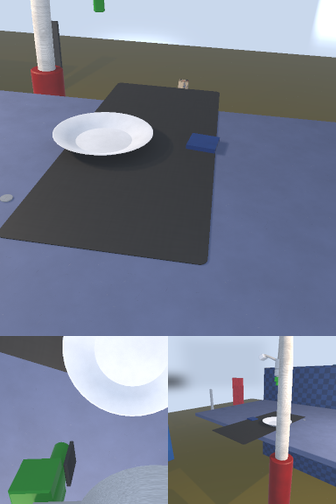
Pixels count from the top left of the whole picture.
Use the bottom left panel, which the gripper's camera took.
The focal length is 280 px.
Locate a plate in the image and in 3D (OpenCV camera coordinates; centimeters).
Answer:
[132, 346], at (7.0, -10.7, 39.8)

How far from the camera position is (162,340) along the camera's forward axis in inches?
15.22

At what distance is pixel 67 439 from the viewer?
0.50 m

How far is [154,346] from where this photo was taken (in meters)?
0.39

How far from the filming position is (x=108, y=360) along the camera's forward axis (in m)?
0.41
